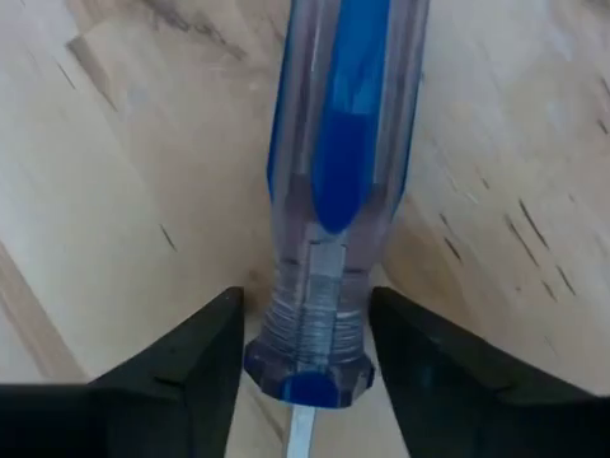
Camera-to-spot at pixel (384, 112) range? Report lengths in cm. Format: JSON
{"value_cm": 7.5}

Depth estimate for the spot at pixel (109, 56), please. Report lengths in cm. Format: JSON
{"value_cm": 9.8}

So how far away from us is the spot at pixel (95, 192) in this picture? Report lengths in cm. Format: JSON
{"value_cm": 10.3}

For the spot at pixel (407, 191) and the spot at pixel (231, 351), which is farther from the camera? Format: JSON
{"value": "spot at pixel (407, 191)"}

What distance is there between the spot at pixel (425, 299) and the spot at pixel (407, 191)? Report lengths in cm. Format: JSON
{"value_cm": 2.9}

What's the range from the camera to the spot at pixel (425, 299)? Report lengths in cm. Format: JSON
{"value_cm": 10.9}

